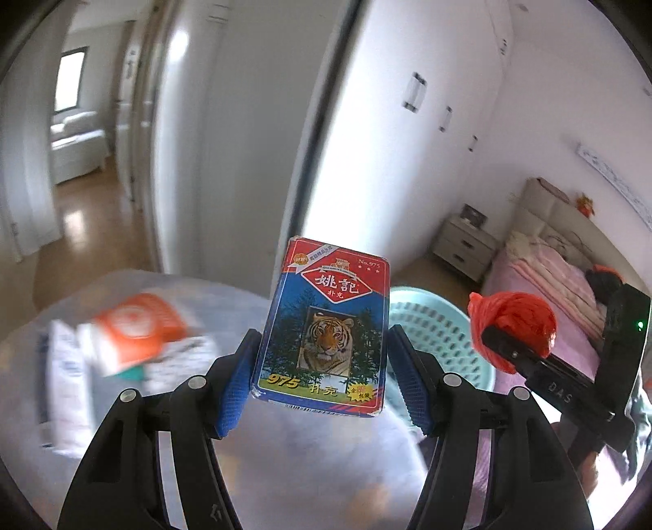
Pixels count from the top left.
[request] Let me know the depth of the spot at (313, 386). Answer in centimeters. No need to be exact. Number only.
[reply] 9
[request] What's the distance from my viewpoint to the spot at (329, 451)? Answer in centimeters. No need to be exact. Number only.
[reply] 19
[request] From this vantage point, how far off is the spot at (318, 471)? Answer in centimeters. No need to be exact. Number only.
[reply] 17
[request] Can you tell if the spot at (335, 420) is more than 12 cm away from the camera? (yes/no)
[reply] Yes.
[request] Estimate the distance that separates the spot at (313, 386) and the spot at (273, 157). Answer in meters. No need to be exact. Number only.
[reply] 0.56
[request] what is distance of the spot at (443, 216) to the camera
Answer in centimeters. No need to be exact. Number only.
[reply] 193
